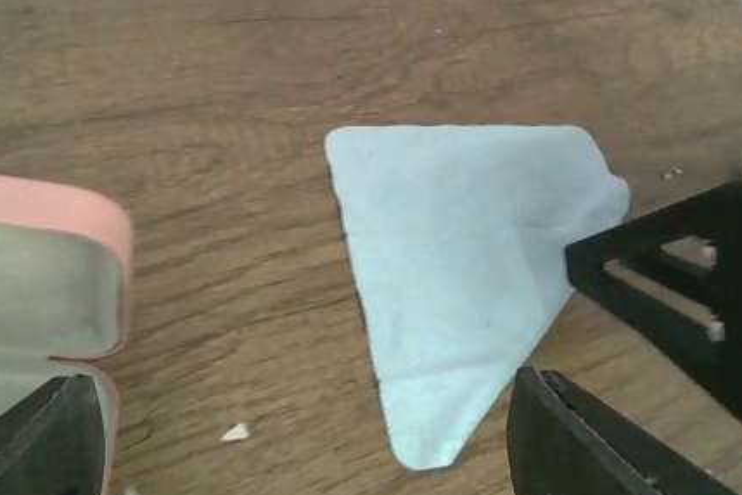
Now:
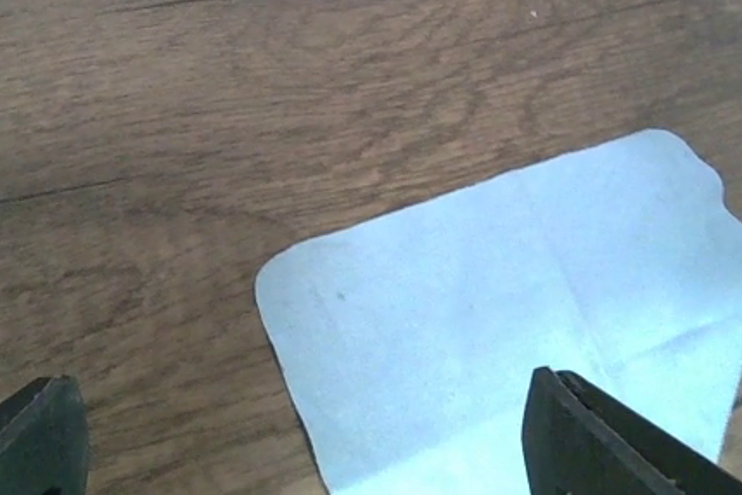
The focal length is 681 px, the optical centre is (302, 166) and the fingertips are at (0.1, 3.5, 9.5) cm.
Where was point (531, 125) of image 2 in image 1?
[439, 86]
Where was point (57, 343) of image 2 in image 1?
[180, 177]
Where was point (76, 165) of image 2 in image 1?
[185, 96]
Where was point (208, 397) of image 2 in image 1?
[264, 207]
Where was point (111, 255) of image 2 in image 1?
[206, 138]
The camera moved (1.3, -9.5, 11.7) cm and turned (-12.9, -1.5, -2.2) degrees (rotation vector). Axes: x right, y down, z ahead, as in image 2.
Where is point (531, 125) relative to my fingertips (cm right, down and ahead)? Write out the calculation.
Same point in image 1: (439, 86)
Lens distortion: small
Corrected for the turn = (439, 86) rotated by (12.9, 1.5, 2.2) degrees = (472, -71)
Parallax in y = -71 − 125 = -196 px
Pixels from centre = -71 − 166 = -237 px
Depth = (focal length × move down − pixels from centre × move ahead) ÷ parallax = (681 × (-9.5) − (-237) × 11.7) ÷ (-196) = (-6469.5 − (-2772.9)) ÷ (-196) = -3696.6 ÷ (-196) = 18.9 cm
Right of the camera = (x − centre x) × depth ÷ focal length = (531 − 302) × 18.9 ÷ 681 = 6.4 cm
Down from the camera = (y − centre y) × depth ÷ focal length = (125 − 166) × 18.9 ÷ 681 = -1.1 cm
From the fingertips = (right, down, depth) − fingertips = (6.4, -1.1, 18.9) − (0.1, 3.5, 9.5) = (6.3, -4.6, 9.4) cm
Between the fingers? no
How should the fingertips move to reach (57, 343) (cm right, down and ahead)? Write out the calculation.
Same point in image 1: (180, 177)
Lens distortion: small
Corrected for the turn = (180, 177) rotated by (12.9, 1.5, 2.2) degrees = (198, 17)
Parallax in y = 17 − 343 = -326 px
Pixels from centre = 17 − 166 = -149 px
Depth = (focal length × move down − pixels from centre × move ahead) ÷ parallax = (681 × (-9.5) − (-149) × 11.7) ÷ (-326) = (-6469.5 − (-1743.3)) ÷ (-326) = -4726.2 ÷ (-326) = 14.5 cm
Right of the camera = (x − centre x) × depth ÷ focal length = (57 − 302) × 14.5 ÷ 681 = -5.2 cm
Down from the camera = (y − centre y) × depth ÷ focal length = (343 − 166) × 14.5 ÷ 681 = 3.8 cm
From the fingertips = (right, down, depth) − fingertips = (-5.2, 3.8, 14.5) − (0.1, 3.5, 9.5) = (-5.3, 0.3, 5.0) cm
Between the fingers? no
